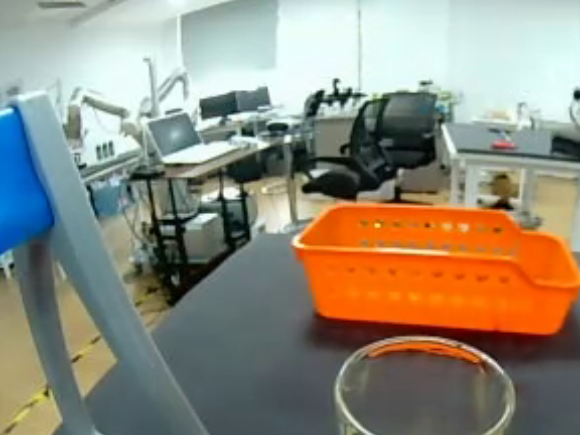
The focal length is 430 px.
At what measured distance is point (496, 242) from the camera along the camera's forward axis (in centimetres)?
48.1

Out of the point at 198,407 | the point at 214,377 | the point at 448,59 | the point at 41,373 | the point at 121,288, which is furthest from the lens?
the point at 448,59

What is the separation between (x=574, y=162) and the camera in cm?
142.8

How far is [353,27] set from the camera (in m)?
5.078

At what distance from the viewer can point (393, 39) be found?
4852mm

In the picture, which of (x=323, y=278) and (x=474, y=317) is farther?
(x=323, y=278)

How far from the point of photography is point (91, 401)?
37.4cm

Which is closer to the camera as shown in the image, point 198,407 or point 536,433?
point 536,433

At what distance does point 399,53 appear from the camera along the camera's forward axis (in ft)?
15.978

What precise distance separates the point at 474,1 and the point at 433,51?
82.8cm

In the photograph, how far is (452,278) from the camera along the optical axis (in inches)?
14.75

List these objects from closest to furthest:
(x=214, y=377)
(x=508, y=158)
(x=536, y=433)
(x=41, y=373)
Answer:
(x=536, y=433) < (x=214, y=377) < (x=508, y=158) < (x=41, y=373)

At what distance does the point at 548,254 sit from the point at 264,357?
13.83 inches

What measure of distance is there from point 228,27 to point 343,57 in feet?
5.811

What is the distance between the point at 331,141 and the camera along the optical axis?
13.278ft

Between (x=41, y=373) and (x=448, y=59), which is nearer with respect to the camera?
(x=41, y=373)

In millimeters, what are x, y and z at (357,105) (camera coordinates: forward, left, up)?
(4442, -651, 1208)

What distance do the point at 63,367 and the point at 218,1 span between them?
624.3 centimetres

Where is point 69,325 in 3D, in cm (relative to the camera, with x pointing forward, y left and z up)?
(229.9, 136.6, -52.9)

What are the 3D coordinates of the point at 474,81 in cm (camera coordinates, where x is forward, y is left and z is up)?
(461.7, -203.1, 173.2)

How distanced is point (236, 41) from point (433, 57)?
268.5cm

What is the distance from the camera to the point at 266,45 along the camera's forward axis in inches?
219.74

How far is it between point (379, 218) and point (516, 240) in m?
0.174
